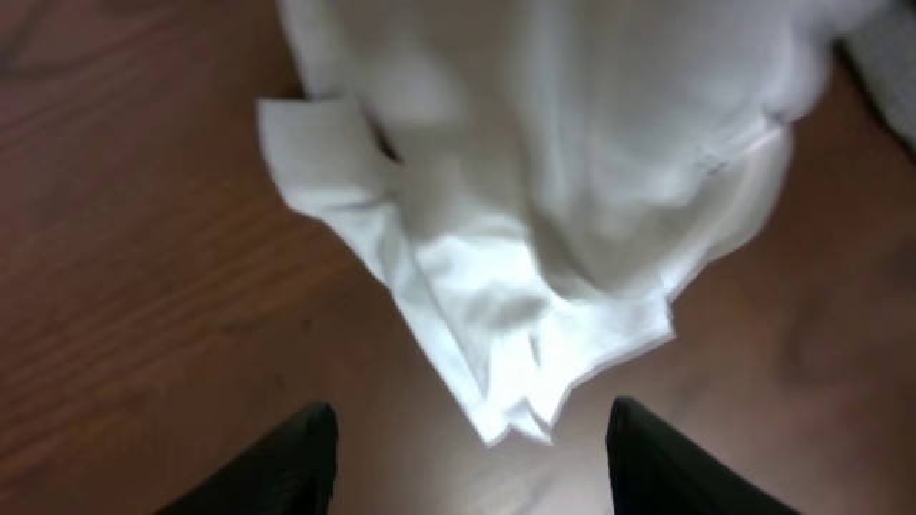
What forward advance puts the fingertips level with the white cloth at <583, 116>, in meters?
approximately 0.22 meters
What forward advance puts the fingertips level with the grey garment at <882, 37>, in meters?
approximately 0.22 meters
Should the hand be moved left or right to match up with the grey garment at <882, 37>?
right
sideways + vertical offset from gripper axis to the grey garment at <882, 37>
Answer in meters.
0.24 meters right / 0.07 meters up
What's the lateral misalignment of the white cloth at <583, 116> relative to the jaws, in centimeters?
7 centimeters right
